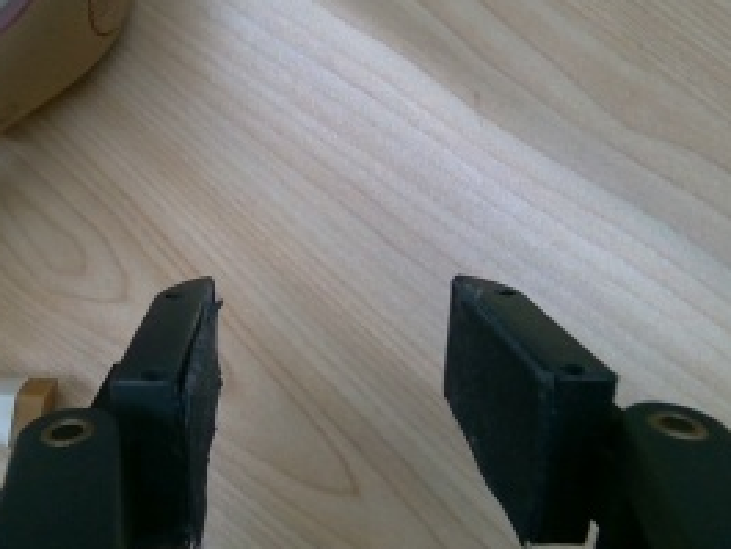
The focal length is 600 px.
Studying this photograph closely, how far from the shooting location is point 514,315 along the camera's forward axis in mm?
88

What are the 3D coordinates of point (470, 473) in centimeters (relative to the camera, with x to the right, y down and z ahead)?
(2.5, 4.9, 15.3)

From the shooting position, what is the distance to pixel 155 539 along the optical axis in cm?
7.1

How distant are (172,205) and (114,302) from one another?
3.0cm

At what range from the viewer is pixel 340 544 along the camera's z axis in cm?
14.6

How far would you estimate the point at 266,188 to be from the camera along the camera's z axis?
0.160m

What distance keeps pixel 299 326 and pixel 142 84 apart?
0.265ft

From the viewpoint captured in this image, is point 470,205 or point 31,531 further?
point 470,205

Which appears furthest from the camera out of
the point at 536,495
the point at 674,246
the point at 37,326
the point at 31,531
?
the point at 674,246

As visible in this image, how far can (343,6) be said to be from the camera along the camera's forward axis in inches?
6.76

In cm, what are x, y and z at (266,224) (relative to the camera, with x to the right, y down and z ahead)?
(-2.7, -1.3, 15.8)

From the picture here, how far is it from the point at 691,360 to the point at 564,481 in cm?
10.6

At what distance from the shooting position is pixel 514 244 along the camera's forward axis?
165 mm

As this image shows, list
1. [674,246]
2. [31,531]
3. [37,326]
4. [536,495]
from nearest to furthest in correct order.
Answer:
[31,531], [536,495], [37,326], [674,246]

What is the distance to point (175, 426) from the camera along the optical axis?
6.9cm

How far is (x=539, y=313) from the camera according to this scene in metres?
0.089

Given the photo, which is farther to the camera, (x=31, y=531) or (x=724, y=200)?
(x=724, y=200)

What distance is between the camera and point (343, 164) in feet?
0.536

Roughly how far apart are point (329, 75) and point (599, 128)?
0.075 metres

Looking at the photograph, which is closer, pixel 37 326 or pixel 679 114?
pixel 37 326

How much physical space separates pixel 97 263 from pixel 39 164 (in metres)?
0.033

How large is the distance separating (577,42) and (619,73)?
1.4 centimetres

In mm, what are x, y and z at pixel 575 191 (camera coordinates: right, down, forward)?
(55, -22, 169)
